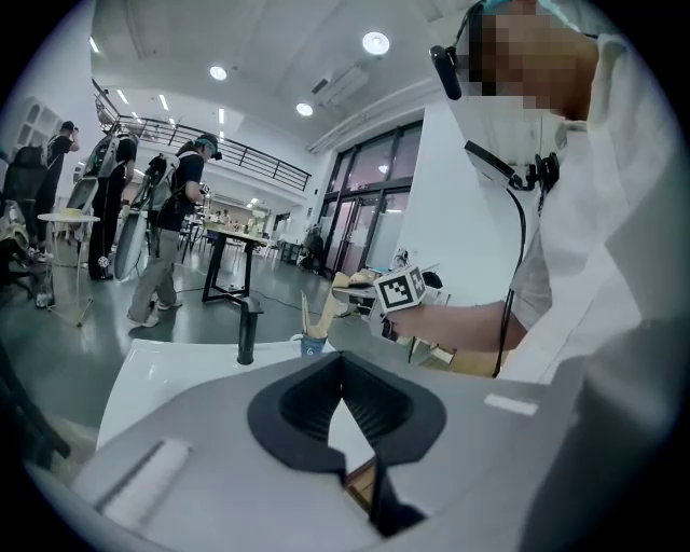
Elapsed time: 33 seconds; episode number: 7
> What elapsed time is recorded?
33 seconds
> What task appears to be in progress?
A person appears to be using a hand-held gripper to perform a manipulation task at a white table.
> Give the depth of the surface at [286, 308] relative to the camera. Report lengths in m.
Looks like 1.97 meters.
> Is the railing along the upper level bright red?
No, it is black.
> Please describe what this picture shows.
A fisheye view from a gripper shows black jaws above a white table, a person in a white top at the right, and several people standing in a spacious room with large windows.
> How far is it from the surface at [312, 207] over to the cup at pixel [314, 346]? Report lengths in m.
Looks like 5.78 meters.
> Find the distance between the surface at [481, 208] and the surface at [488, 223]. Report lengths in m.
My estimate is 0.25 meters.
